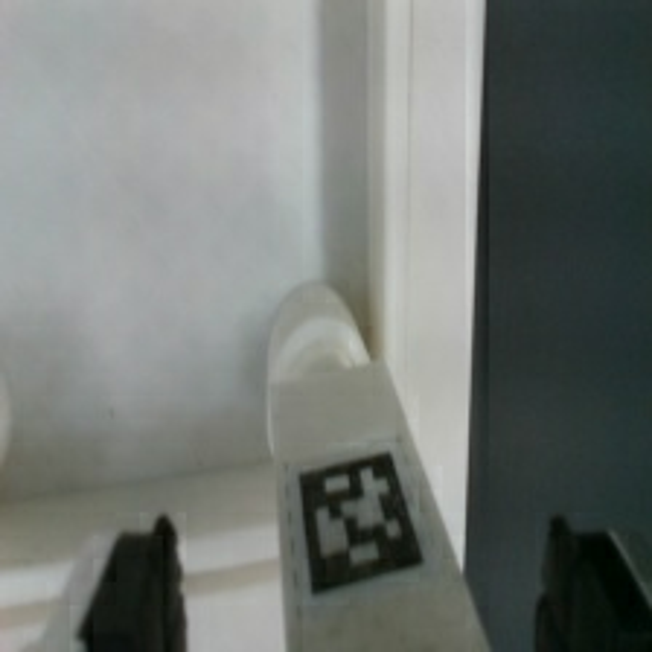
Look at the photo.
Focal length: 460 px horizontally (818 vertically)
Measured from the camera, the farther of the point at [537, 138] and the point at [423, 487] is the point at [537, 138].
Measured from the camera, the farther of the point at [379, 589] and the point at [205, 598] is the point at [205, 598].
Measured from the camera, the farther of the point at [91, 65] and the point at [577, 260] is the point at [577, 260].
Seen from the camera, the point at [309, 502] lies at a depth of 95 mm.
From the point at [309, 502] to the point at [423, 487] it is 24 mm.
